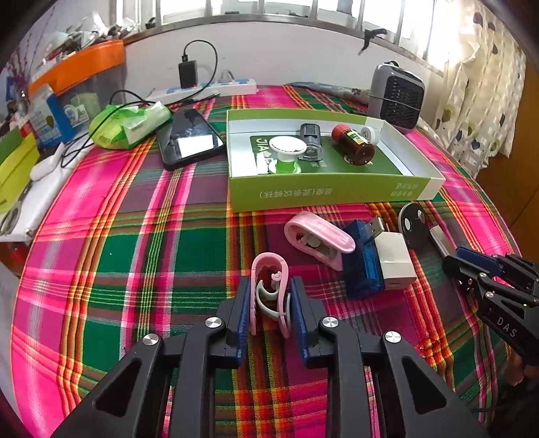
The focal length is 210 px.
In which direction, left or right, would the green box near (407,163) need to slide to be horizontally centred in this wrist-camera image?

Left.

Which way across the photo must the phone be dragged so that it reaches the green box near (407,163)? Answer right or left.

Right.

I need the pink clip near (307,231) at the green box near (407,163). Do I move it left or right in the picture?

Right.

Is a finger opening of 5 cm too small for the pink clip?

No.

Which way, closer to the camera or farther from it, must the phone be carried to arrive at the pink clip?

Closer.

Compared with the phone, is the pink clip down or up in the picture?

Down.

